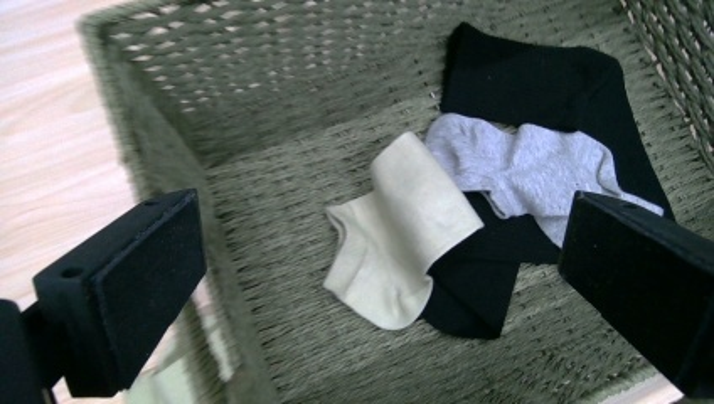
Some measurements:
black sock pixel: <541, 93>
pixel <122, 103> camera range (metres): 0.158
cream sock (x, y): <401, 233>
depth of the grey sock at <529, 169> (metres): 0.264
